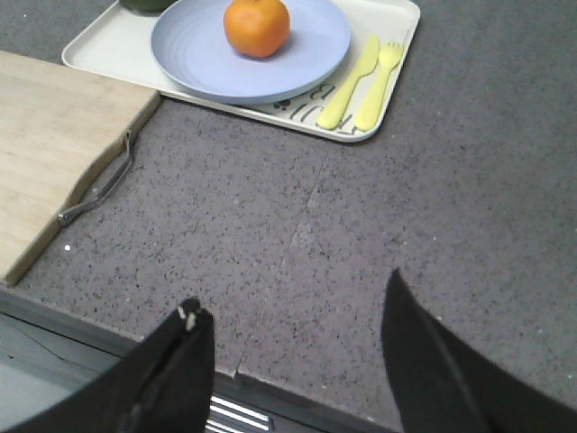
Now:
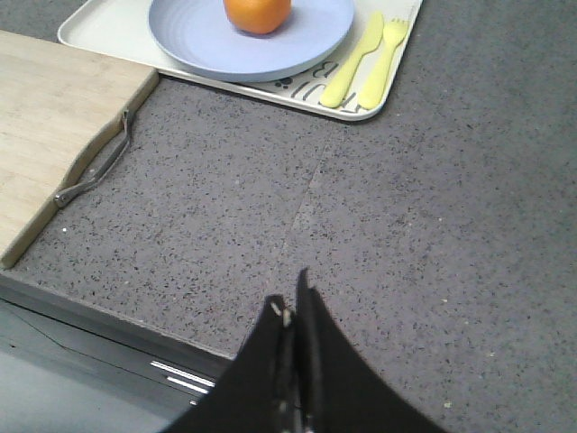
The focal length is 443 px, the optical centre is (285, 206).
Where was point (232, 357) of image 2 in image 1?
[231, 373]
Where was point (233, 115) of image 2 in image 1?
[233, 135]
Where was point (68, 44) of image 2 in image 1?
[71, 66]
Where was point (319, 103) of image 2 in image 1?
[316, 124]
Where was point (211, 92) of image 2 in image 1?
[211, 113]
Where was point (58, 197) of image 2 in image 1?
[61, 216]
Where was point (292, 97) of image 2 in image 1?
[290, 119]
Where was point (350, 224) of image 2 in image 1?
[346, 242]
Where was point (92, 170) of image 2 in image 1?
[95, 190]
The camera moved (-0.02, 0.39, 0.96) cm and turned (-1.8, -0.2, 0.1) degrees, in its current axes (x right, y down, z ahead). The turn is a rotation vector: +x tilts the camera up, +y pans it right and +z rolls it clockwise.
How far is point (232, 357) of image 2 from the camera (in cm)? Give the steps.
In image 1: (231, 373)
Lens distortion: small
Corrected for the turn = (231, 373) rotated by (1.8, 0.2, -0.1) degrees = (233, 357)
Parallax in x = 233 - 232 = 1 px, too small to triangulate
Depth by eye: about 30.9 cm
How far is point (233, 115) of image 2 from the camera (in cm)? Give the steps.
In image 1: (233, 135)
Lens distortion: small
Corrected for the turn = (233, 135) rotated by (1.8, 0.2, -0.1) degrees = (234, 121)
Parallax in y = 121 - 115 = 6 px, too small to triangulate
Depth by eye: about 44.2 cm
